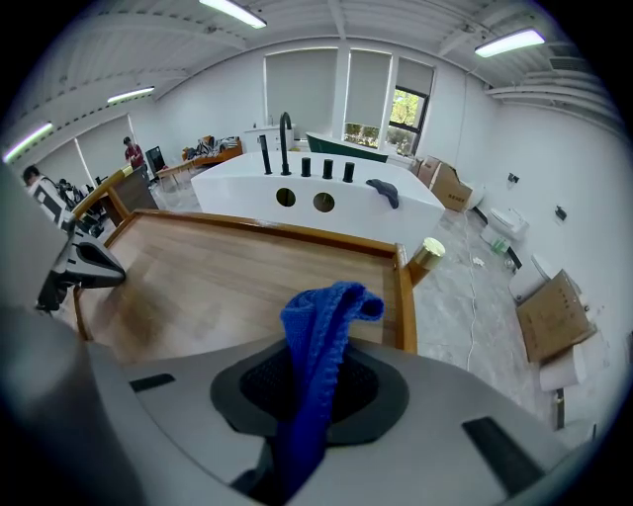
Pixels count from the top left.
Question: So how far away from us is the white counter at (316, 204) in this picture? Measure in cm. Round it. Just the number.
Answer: 73

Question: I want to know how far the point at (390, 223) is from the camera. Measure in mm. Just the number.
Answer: 697

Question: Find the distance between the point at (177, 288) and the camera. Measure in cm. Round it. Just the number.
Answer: 15

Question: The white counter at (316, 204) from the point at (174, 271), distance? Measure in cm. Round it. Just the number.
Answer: 68

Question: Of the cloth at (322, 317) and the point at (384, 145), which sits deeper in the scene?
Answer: point at (384, 145)

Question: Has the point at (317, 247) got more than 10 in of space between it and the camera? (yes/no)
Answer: No.

